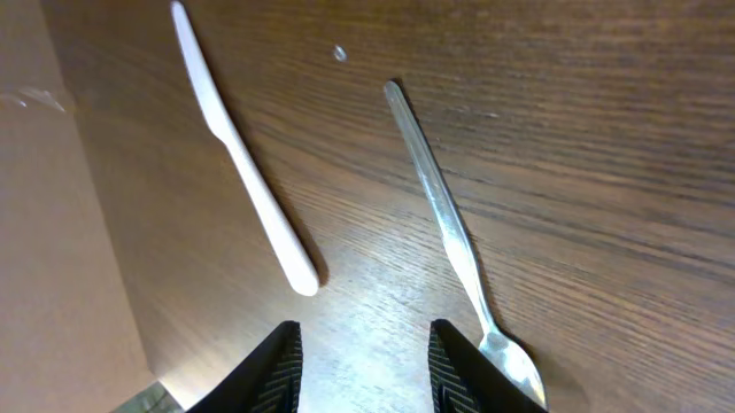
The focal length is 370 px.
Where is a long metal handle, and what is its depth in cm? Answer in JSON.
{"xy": [455, 239], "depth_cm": 13.5}
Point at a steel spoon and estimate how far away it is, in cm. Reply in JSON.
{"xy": [501, 350], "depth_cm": 13.8}
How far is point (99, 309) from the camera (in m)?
0.449
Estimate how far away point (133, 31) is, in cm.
24.3
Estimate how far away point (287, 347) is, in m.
0.080
